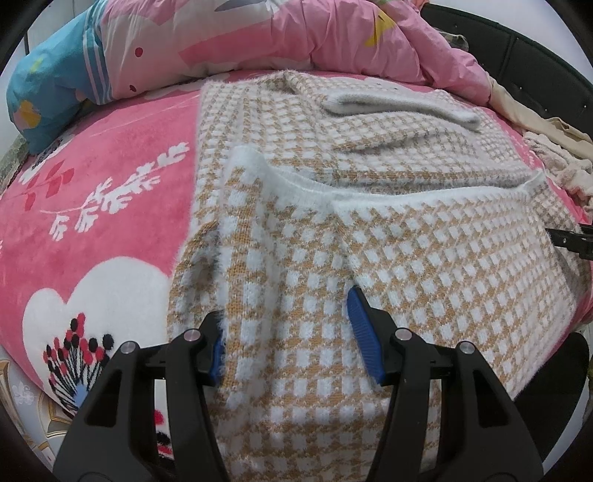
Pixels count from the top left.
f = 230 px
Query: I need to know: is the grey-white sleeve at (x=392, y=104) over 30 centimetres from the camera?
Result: No.
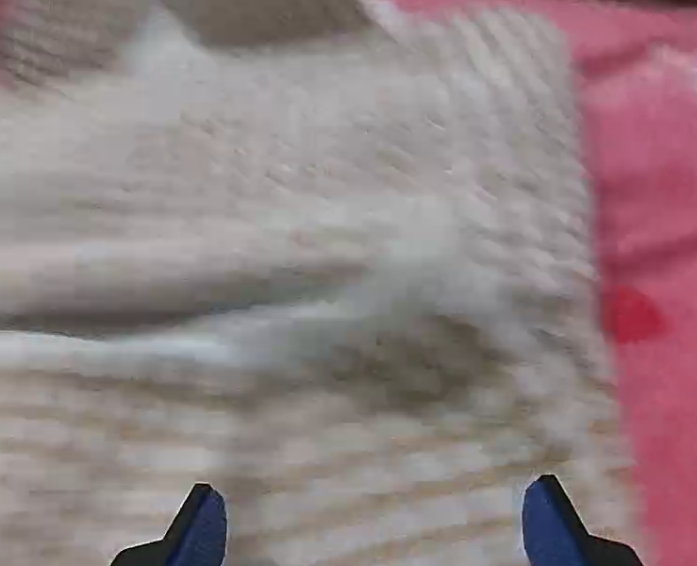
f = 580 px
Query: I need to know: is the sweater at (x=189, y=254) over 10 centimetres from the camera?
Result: Yes.
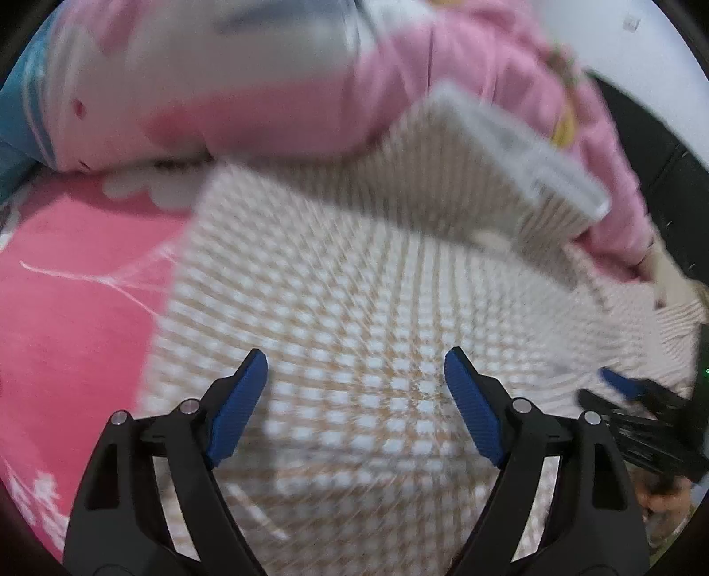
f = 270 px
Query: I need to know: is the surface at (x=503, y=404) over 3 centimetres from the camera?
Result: Yes.
